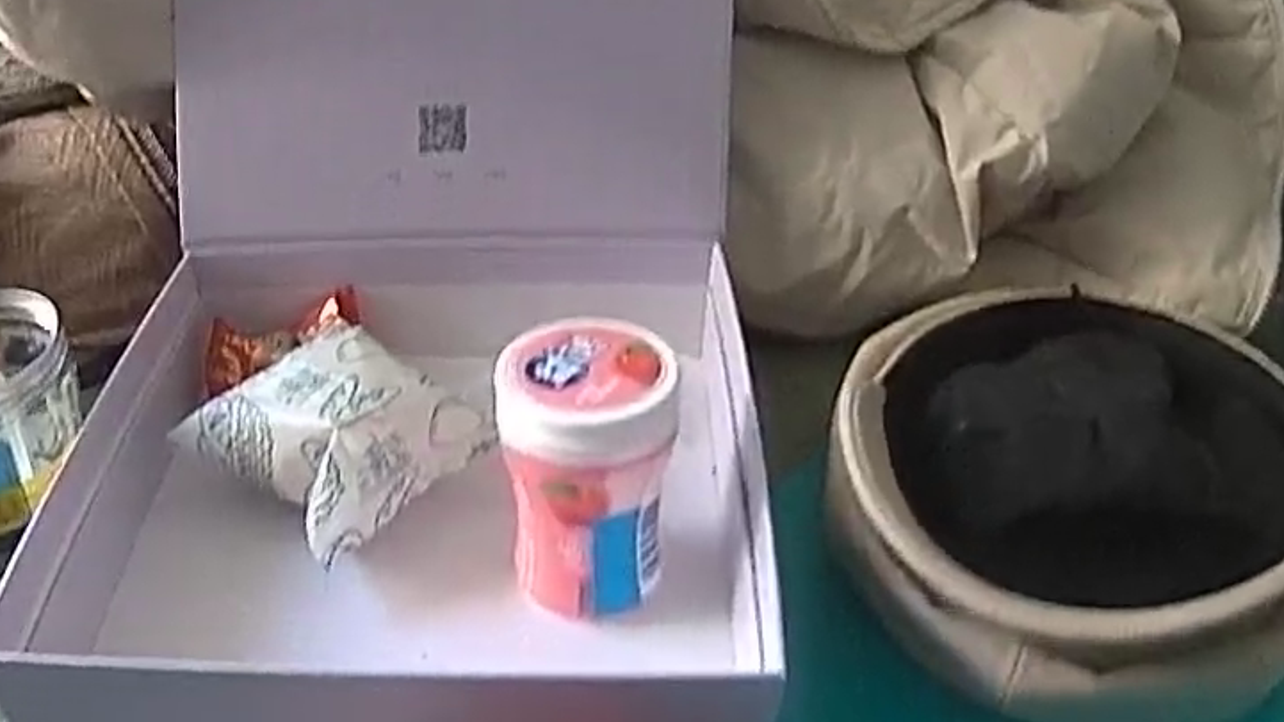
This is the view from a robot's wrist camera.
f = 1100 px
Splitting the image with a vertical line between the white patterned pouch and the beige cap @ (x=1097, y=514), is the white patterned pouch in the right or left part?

Left

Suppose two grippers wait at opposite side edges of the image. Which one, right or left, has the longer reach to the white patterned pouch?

Right

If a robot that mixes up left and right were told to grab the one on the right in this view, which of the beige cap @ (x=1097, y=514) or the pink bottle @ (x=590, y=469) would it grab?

The pink bottle

